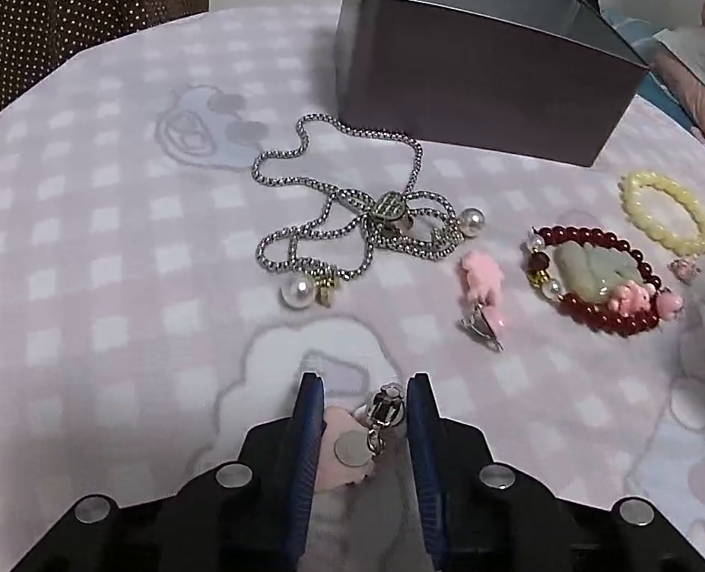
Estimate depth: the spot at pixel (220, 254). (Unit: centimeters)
16
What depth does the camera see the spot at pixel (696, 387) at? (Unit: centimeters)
16
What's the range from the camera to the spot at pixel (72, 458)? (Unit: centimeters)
11
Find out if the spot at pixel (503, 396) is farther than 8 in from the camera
no
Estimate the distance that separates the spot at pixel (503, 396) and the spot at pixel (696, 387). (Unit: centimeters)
10
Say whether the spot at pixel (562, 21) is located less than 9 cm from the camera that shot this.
no
